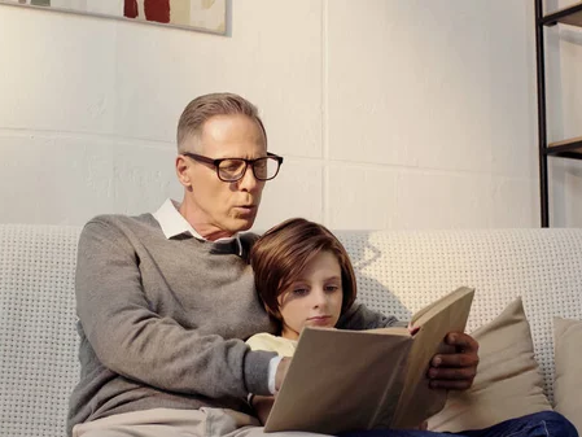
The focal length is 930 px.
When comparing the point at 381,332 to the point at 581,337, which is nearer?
the point at 381,332

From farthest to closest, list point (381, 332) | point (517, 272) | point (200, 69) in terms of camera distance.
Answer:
point (200, 69) > point (517, 272) > point (381, 332)

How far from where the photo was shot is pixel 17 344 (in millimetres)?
1827

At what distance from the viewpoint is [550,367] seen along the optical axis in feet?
6.82

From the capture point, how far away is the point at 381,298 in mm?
2075

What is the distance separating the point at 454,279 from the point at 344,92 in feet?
2.77

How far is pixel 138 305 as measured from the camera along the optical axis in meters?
1.58

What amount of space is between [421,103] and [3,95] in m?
1.27

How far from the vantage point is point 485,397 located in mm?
1881

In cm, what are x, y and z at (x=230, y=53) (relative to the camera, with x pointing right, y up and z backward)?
(-17, 47, -262)

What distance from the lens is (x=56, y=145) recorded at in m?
2.38

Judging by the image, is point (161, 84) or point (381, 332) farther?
point (161, 84)

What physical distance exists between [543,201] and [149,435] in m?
1.93

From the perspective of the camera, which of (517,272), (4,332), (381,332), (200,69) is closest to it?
(381,332)

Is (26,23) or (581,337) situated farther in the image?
(26,23)

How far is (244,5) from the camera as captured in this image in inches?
104

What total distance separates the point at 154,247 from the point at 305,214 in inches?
38.6

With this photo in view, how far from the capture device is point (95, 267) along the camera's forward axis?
165 cm

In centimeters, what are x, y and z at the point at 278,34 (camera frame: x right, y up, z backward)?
(-4, 53, -269)

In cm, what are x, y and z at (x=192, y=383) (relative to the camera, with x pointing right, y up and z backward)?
(-16, -26, -149)

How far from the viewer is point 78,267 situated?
5.57 feet

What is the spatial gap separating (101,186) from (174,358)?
1.04 metres

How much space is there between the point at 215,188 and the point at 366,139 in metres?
1.07
